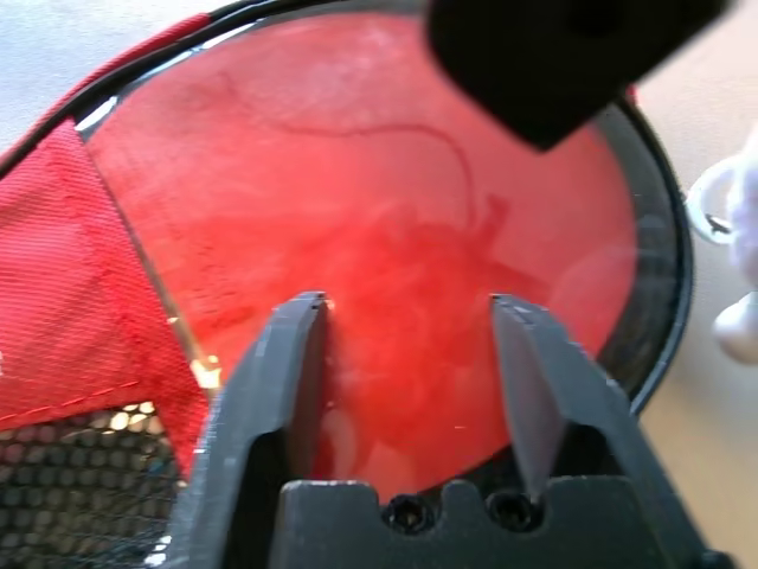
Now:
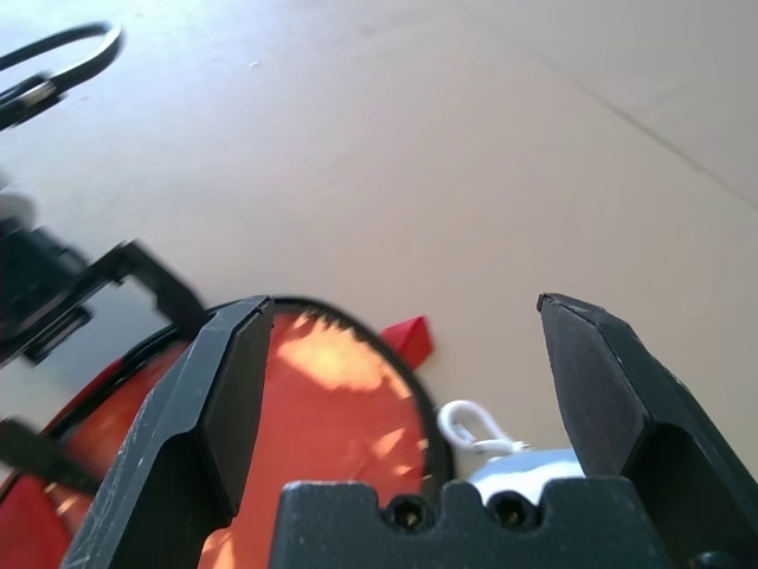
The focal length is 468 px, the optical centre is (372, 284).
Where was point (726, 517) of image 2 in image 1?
on the gripper
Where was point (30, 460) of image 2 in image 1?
moved
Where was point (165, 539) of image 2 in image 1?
on the gripper
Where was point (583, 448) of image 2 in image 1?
on the gripper
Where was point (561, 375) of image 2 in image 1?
on the gripper
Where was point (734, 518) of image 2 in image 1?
on the gripper
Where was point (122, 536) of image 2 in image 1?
on the gripper
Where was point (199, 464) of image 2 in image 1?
on the gripper
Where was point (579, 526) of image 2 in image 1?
on the gripper
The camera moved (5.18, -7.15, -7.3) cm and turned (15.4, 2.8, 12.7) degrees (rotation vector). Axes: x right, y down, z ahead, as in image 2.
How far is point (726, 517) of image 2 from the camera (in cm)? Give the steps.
Same point in image 1: it moves with the camera, so can't triangulate
Depth by eye: about 6.4 cm
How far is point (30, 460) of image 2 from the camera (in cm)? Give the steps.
Same point in image 1: it moved, so can't triangulate
Depth by eye: about 18.3 cm
